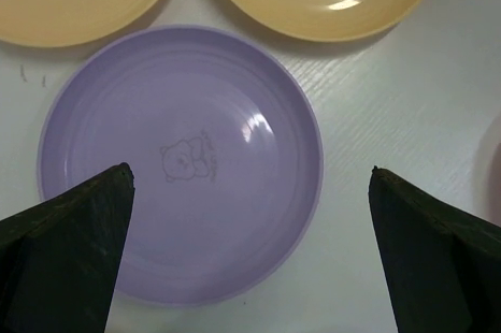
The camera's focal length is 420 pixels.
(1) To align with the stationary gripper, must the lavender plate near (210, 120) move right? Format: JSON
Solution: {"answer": true}
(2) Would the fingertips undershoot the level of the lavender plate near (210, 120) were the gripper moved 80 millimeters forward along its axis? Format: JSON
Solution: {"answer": true}
